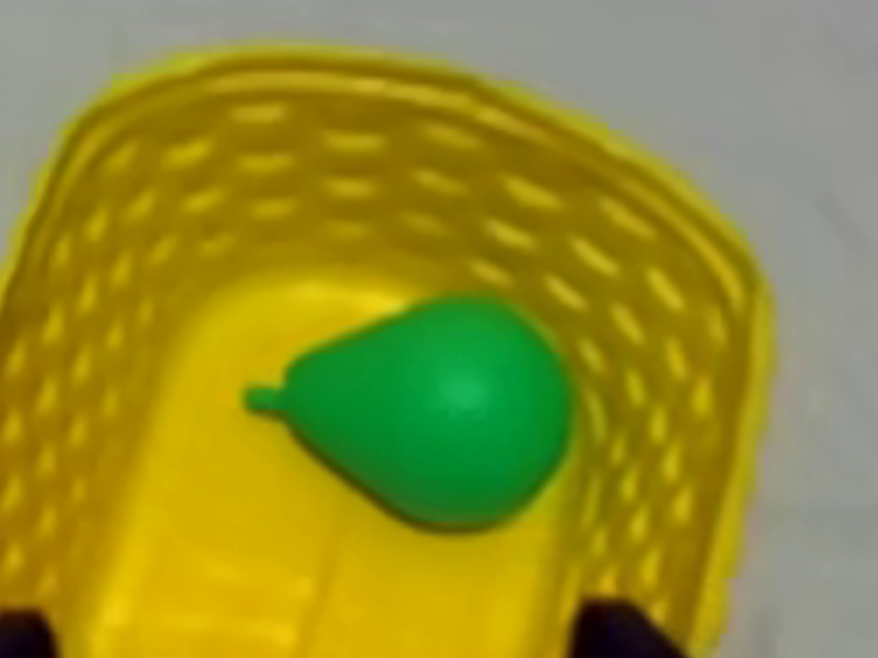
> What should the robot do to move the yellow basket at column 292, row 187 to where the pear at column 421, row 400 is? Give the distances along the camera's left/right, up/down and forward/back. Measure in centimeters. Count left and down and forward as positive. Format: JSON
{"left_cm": -3.5, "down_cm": 5.8, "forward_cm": -1.8}
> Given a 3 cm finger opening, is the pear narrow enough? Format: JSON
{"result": false}
